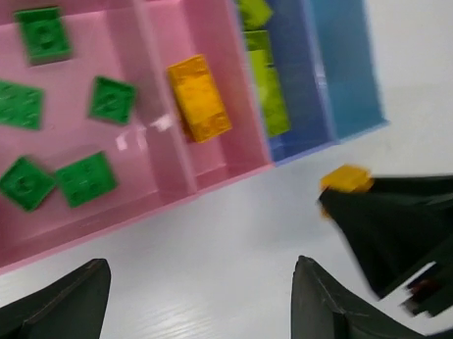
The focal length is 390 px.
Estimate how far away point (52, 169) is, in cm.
30.8
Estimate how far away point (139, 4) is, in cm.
26.1
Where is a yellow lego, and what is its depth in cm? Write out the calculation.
Pixel: (202, 108)
Opposite edges: (183, 61), (213, 136)
Span in pixels = √((213 - 183)² + (136 - 61)²) = 81 px
Physical span ≈ 6.2 cm
Distance from the camera = focal length × physical span / span in pixels = 390 × 6.2 / 81 = 29.9 cm
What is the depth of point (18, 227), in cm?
30.1
